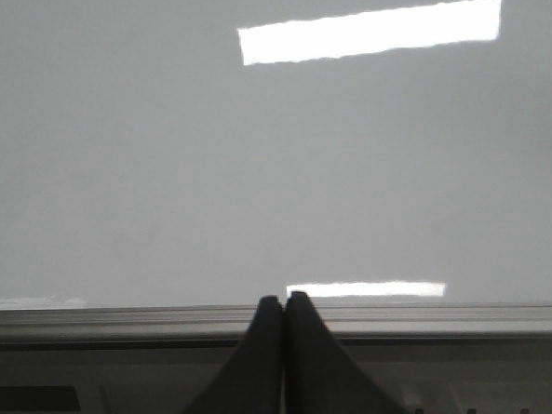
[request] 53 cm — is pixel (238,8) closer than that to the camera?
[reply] yes
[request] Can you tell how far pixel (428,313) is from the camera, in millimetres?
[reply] 285 mm
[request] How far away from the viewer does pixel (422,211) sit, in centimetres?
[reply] 29.7 cm
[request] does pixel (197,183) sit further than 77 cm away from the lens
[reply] no
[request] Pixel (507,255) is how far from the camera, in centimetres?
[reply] 28.8 cm
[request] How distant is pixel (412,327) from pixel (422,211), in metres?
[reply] 0.074 m
